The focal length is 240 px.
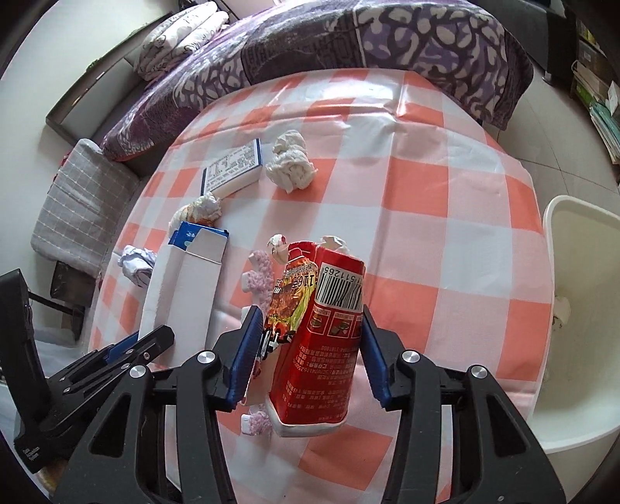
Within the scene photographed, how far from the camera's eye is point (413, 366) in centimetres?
6.8

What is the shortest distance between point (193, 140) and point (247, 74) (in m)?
0.209

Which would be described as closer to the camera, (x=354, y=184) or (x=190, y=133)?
(x=354, y=184)

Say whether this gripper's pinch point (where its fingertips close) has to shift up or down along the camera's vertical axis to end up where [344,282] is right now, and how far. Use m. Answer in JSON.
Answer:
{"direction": "up", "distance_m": 0.025}

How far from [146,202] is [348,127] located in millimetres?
381

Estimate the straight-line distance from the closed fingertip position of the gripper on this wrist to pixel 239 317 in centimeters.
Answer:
10.0

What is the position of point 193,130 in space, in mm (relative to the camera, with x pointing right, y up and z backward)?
(-238, 249, -398)

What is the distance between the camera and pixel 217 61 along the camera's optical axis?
0.416 metres

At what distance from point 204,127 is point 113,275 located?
0.334 metres

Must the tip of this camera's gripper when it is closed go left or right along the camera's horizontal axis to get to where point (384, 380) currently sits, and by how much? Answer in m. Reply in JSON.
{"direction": "right", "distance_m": 0.024}

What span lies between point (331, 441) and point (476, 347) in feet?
0.401

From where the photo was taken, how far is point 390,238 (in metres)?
0.179

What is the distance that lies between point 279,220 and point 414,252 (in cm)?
12.6

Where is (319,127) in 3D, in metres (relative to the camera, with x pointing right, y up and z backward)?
(0.011, 0.149, -0.255)

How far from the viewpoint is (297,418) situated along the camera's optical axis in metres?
0.086

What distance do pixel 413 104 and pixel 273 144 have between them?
0.184 m

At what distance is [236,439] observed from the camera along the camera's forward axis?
0.156 m

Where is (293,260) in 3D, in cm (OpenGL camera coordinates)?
(-0.7, -0.3, -10.8)

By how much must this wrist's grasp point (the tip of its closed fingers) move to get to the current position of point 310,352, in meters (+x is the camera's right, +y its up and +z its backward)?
(-0.001, -0.002, 0.040)

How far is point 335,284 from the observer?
96 mm

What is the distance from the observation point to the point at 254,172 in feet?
0.834

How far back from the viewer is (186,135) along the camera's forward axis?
0.400 m

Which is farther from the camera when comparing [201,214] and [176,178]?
[176,178]

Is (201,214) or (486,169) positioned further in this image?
(201,214)

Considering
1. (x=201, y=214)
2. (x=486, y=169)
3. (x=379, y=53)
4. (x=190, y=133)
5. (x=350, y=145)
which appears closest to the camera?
(x=486, y=169)

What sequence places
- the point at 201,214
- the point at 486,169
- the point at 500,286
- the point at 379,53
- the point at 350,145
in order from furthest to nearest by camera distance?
1. the point at 379,53
2. the point at 201,214
3. the point at 350,145
4. the point at 486,169
5. the point at 500,286

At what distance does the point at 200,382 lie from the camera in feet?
0.197
